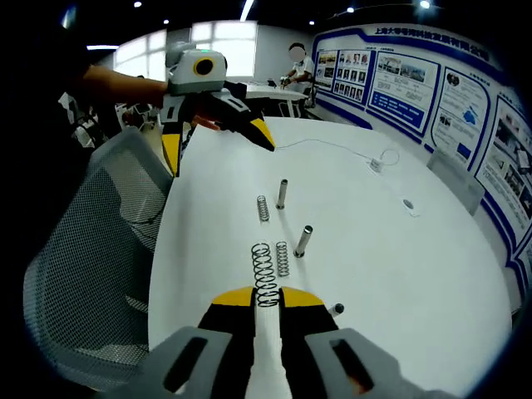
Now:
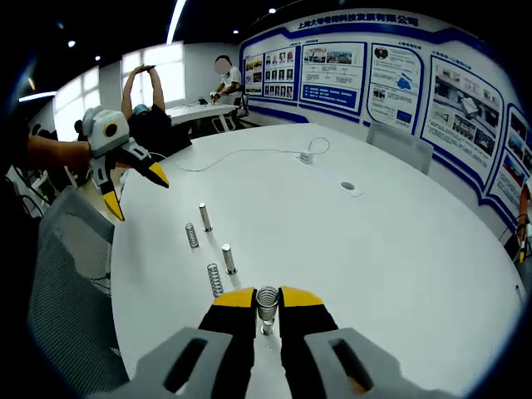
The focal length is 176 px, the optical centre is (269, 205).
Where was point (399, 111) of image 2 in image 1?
[460, 144]
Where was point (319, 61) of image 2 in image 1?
[393, 71]
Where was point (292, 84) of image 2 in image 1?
[362, 87]
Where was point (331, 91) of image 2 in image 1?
[400, 104]
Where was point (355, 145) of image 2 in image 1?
[419, 166]
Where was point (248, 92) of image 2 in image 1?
[317, 85]
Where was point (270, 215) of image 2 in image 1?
[341, 210]
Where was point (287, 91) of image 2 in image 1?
[356, 94]
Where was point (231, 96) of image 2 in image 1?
[301, 84]
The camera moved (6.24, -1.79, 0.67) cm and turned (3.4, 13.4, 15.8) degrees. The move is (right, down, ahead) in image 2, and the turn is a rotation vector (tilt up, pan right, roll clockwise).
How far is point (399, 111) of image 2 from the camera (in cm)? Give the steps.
In image 1: (460, 144)
Lens distortion: too large to triangulate
Depth ≈ 133.2 cm
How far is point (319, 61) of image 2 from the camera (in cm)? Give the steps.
In image 1: (393, 71)
Lens distortion: too large to triangulate
Depth ≈ 185.2 cm
